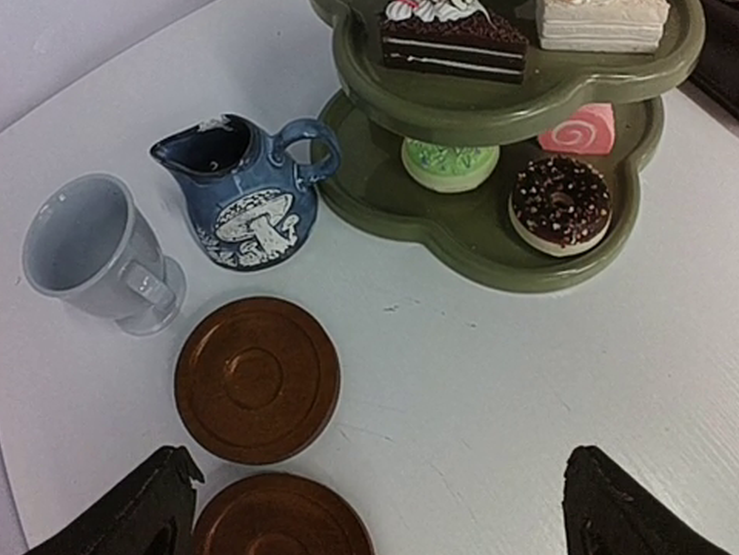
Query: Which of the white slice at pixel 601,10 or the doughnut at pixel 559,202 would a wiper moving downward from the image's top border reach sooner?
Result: the white slice
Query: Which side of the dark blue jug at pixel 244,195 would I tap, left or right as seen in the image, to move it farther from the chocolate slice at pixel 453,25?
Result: right
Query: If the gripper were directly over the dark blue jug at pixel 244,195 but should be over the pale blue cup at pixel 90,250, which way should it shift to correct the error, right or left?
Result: left
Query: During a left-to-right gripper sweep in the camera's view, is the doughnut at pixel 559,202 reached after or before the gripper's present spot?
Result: after
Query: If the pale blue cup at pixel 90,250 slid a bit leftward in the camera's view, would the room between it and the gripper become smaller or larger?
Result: larger
